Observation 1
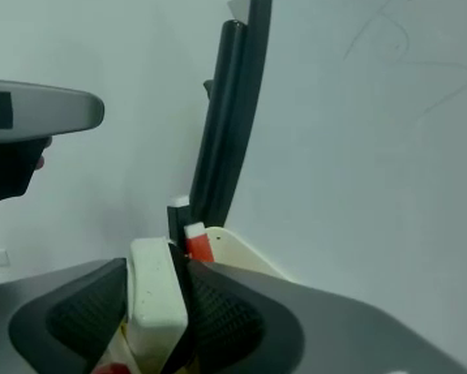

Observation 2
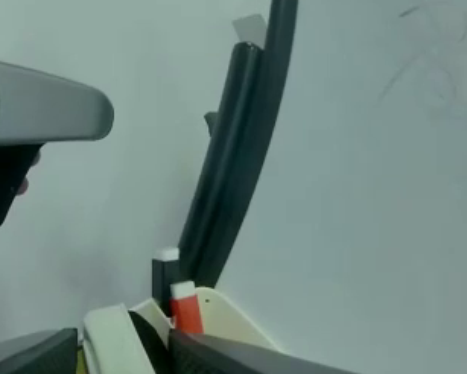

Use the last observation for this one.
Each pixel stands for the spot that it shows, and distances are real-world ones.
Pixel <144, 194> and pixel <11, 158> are 0.712m apart.
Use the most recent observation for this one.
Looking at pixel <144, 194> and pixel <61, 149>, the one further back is pixel <144, 194>.
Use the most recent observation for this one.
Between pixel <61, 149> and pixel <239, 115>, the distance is 0.620m.
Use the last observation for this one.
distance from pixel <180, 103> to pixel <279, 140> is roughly 0.725m
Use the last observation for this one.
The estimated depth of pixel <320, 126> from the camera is 0.132m.
